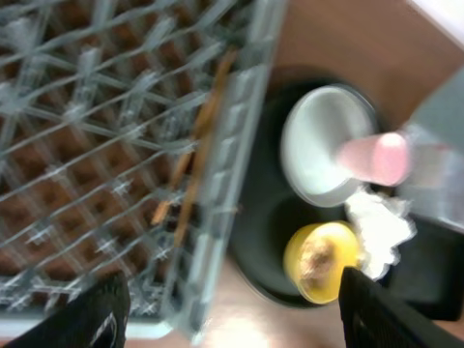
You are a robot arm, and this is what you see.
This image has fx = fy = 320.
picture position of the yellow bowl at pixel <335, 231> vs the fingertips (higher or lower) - higher
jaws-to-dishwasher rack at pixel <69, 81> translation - left by 17.4 centimetres, then up by 1.6 centimetres, then forward by 26.3 centimetres
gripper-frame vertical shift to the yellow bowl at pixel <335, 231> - down by 22.0 centimetres
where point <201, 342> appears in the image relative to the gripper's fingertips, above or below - below
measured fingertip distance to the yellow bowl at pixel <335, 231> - 42.3 centimetres
